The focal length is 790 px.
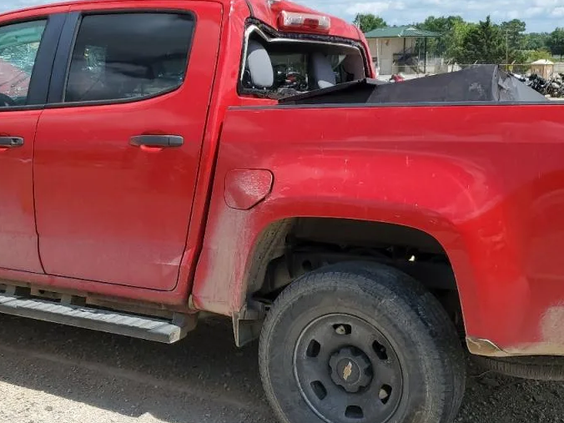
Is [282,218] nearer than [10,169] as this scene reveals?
Yes

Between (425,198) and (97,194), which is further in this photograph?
(97,194)

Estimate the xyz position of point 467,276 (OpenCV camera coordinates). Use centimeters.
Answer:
(69, 24, 297)

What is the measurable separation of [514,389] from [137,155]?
228cm

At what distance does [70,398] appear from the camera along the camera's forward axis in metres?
4.05

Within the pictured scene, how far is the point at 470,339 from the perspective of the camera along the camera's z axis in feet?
9.96

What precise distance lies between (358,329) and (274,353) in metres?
0.40

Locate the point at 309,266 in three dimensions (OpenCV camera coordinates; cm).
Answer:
(13, 27, 383)

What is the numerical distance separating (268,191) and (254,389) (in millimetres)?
1311

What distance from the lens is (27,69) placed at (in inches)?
166

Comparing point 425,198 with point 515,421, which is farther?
point 515,421

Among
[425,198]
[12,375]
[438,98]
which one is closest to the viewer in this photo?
[425,198]

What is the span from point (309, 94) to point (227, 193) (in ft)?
2.53

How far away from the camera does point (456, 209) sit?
2930mm

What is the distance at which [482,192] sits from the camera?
290 cm

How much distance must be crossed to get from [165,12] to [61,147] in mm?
830

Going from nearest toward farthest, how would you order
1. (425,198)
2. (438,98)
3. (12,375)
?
(425,198) → (438,98) → (12,375)

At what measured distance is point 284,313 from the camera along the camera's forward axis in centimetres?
339

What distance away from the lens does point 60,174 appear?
3900 mm

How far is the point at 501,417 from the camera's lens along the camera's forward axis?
12.6 ft

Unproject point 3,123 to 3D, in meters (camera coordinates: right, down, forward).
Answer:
(-1.45, -0.46, 4.10)

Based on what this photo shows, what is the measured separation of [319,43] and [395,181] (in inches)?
69.8

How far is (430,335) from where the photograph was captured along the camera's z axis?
122 inches
